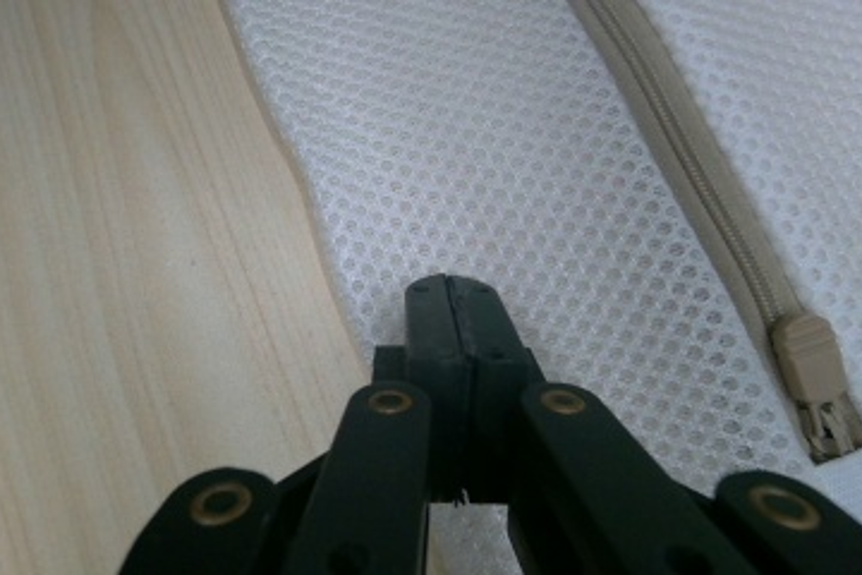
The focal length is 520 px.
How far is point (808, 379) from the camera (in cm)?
10.4
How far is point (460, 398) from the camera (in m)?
0.069
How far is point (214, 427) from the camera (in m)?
0.116
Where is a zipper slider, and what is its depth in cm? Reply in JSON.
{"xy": [810, 355], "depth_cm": 10.4}
